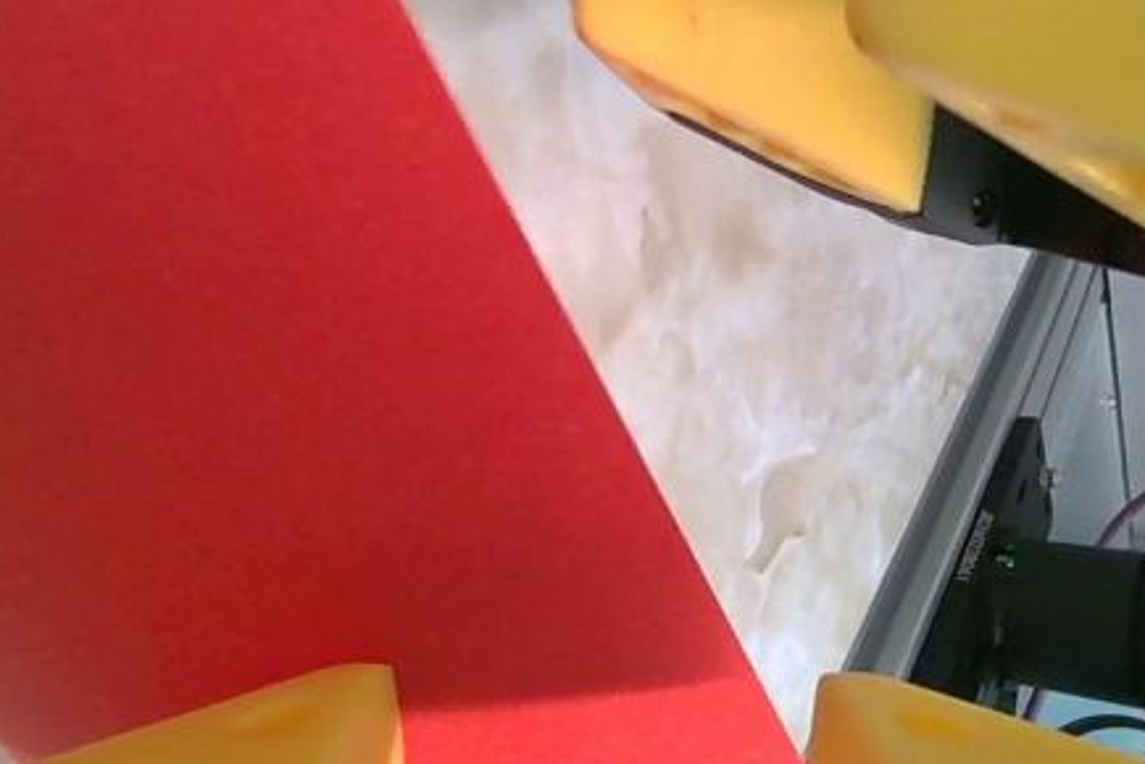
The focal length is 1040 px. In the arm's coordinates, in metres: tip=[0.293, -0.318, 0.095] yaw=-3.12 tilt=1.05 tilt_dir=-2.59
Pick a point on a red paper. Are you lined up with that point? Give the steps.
Red paper: at (185, 385)
Where the gripper would land if lowered straight down: (573, 710)
Offset right in the picture ≈ -0.029 m
Offset up in the picture ≈ 0.031 m
Picture right, in the arm's axes = (cos(yaw), sin(yaw)) = (cos(-3.12), sin(-3.12)) = (-1.000, -0.022)
Picture up, in the arm's axes = (-sin(yaw), cos(yaw)) = (0.022, -1.000)
Move = offset right · picture right + offset up · picture up = -0.029 · (-1.000, -0.022) + 0.031 · (0.022, -1.000) = (0.030, -0.030) m
Target = tip + move = (0.293, -0.318) + (0.030, -0.030) = (0.323, -0.348) m
Length of the move = √(0.030² + (-0.030)²) = 0.042 m
Lined up (within 0.02 m)? 0.042 ≥ 0.02, so no
